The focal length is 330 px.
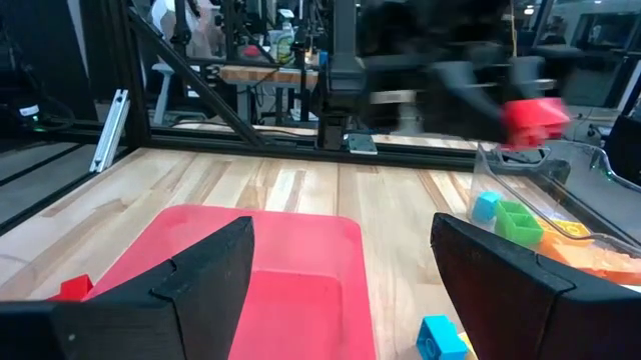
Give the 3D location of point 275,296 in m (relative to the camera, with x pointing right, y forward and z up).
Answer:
(-0.040, 0.306, -0.112)

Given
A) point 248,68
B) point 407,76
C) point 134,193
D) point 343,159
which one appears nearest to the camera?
point 407,76

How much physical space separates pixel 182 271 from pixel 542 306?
7.1 centimetres

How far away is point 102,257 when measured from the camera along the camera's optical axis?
1.110 ft

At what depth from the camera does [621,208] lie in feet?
1.359

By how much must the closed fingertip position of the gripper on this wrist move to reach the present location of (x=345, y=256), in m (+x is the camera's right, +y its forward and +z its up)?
(0.016, 0.221, -0.062)

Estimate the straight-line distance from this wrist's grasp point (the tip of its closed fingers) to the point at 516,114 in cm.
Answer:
18.4

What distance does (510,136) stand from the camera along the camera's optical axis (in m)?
0.219

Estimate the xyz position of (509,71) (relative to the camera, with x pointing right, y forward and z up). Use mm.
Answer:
(153, 260, 85)

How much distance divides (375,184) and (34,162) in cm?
55.4

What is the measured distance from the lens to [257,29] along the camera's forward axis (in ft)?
6.224

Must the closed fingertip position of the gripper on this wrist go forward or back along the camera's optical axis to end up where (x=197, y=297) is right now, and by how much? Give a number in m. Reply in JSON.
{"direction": "back", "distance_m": 0.042}

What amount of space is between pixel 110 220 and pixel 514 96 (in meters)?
0.447

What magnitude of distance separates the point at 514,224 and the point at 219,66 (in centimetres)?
153.1

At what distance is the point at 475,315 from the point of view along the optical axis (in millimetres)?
83

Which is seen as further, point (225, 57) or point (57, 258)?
point (225, 57)

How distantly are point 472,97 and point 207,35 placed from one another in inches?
69.02

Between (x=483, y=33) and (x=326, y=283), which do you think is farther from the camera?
(x=326, y=283)

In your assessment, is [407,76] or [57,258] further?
[57,258]

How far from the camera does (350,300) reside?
308 millimetres

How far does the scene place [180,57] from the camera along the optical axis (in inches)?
21.44

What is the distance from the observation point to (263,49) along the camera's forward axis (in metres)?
1.711

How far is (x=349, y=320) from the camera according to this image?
0.944ft

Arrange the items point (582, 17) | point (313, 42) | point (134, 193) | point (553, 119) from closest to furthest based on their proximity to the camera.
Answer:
point (553, 119), point (134, 193), point (313, 42), point (582, 17)

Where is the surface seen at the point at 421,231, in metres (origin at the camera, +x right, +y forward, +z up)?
(0.131, 0.418, -0.069)

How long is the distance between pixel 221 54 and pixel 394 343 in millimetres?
1764

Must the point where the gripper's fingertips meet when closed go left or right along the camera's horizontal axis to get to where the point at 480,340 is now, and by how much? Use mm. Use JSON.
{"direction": "right", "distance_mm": 30}
